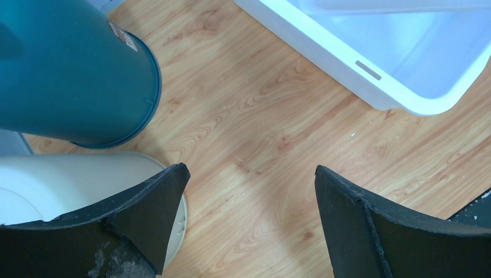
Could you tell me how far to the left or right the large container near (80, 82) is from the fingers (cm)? 21 cm to the left
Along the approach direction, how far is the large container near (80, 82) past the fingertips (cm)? 17 cm
